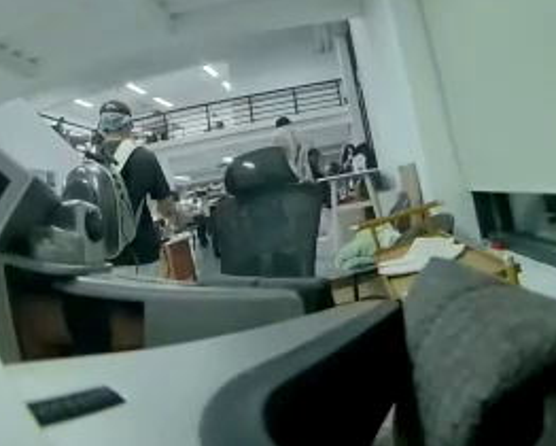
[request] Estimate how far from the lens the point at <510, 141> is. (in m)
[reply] about 0.990 m
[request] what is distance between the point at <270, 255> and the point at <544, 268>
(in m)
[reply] about 1.142 m
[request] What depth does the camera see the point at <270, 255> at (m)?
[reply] about 1.347 m
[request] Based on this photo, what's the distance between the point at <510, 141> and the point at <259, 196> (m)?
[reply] about 1.065 m
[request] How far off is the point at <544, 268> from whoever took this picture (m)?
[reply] about 1.050 m
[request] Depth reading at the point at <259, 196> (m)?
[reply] about 1.413 m
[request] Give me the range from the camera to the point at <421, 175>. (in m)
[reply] about 1.892 m
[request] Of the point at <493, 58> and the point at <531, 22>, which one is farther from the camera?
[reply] the point at <493, 58>
